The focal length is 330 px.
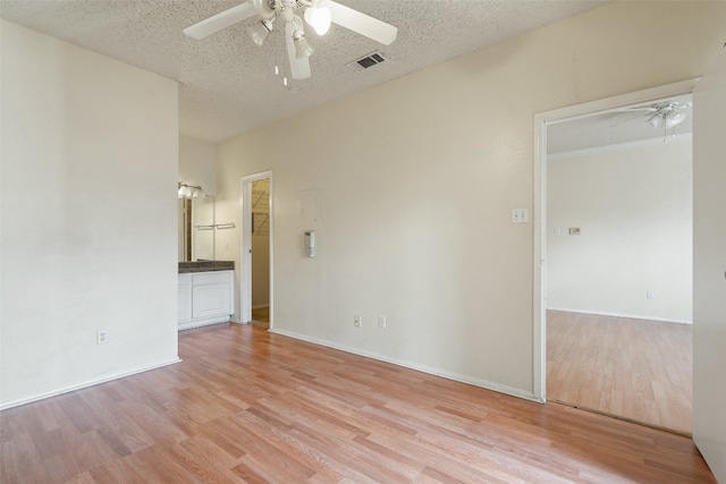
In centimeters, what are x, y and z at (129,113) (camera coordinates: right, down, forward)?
(-216, -119, 307)

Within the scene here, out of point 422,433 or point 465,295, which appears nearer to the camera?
point 422,433

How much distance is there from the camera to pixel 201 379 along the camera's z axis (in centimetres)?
290

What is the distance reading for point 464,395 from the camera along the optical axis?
260 centimetres

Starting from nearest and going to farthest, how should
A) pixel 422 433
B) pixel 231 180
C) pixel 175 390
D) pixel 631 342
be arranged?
pixel 422 433
pixel 175 390
pixel 631 342
pixel 231 180

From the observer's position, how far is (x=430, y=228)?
307cm

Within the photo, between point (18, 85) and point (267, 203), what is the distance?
381cm

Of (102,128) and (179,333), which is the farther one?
(179,333)

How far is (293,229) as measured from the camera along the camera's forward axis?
427 centimetres

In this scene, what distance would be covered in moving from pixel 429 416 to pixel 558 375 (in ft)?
4.70

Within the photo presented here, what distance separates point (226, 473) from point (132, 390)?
1.53 meters

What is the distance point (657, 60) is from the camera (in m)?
2.10

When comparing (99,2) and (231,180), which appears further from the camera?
(231,180)

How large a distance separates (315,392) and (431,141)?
94.2 inches

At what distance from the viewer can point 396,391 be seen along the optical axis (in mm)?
2664

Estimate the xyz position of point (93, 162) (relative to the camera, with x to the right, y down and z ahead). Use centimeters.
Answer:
(-232, -68, 285)

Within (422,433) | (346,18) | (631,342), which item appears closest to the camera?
(346,18)

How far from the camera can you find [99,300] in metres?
2.87

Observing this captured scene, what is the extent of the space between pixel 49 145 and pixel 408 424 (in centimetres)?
342

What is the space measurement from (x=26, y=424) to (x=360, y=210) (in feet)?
9.91

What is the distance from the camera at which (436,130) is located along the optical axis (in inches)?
119

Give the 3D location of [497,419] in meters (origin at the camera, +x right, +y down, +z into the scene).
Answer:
(0.90, 1.19, 2.22)

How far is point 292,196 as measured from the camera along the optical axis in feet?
14.0
